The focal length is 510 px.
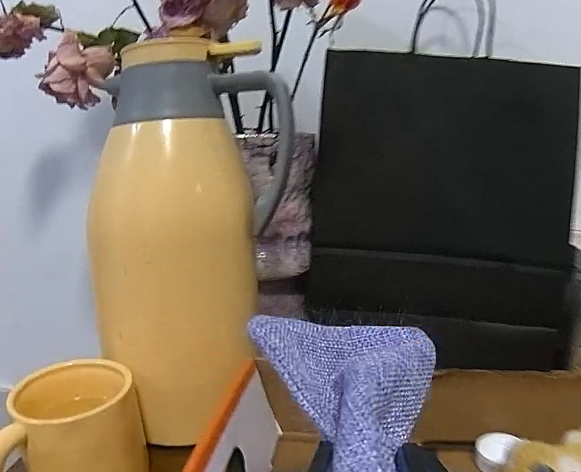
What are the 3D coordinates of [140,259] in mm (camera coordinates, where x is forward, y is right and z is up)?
(349, -107, -14)

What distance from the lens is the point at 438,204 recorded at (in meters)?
0.463

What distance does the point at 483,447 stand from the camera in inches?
12.84

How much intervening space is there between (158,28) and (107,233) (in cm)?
18.8

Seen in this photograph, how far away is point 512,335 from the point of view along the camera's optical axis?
454 millimetres

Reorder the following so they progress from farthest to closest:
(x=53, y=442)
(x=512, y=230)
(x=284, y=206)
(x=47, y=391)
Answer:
1. (x=284, y=206)
2. (x=512, y=230)
3. (x=47, y=391)
4. (x=53, y=442)

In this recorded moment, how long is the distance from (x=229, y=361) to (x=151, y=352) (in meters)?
0.062

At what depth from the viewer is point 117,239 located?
0.350 m

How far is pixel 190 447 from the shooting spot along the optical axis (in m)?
0.370

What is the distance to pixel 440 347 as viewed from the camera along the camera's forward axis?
1.564ft

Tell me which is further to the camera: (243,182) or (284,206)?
(284,206)

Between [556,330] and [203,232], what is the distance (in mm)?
346

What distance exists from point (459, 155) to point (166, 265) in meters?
0.280

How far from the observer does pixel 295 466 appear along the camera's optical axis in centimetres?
33.6

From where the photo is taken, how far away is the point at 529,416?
33.6 centimetres

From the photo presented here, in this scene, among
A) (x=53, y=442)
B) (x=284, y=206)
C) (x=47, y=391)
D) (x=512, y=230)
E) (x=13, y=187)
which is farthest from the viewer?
(x=13, y=187)

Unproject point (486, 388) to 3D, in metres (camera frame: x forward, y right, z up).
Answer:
(0.338, 0.144, -0.110)

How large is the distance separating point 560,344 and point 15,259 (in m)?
0.774

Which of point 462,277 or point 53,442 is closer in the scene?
point 53,442

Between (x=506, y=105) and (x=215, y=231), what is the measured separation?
0.287 metres

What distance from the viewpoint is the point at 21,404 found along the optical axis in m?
0.308

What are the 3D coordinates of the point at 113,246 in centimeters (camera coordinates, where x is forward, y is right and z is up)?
(35.1, -12.8, -0.3)

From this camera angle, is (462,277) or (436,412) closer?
(436,412)
